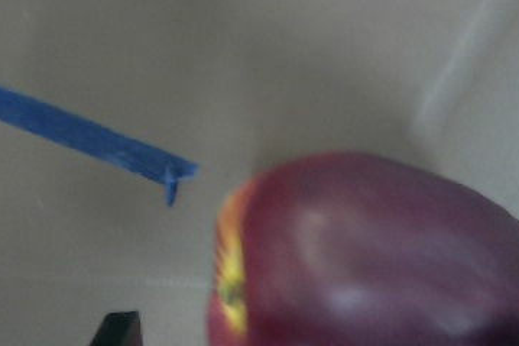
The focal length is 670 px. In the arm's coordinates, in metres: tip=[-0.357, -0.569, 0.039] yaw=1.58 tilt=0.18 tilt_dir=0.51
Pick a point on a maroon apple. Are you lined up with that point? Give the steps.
Maroon apple: at (380, 297)
Spot straight below the gripper: (342, 322)
Offset right in the image ≈ 0.008 m
Offset up in the image ≈ 0.010 m
Image right, in the arm's axes = (cos(yaw), sin(yaw)) = (cos(1.58), sin(1.58)) = (-0.009, 1.000)
Image up, in the arm's axes = (-sin(yaw), cos(yaw)) = (-1.000, -0.009)
Move = offset right * image right + offset up * image up = 0.008 * (-0.009, 1.000) + 0.010 * (-1.000, -0.009) = (-0.010, 0.008) m
New position = tip + move = (-0.357, -0.569) + (-0.010, 0.008) = (-0.367, -0.561) m
Distance to move = sqrt((-0.010)^2 + 0.008^2) = 0.013 m
Lined up (within 0.02 m)? 0.013 < 0.02, so yes
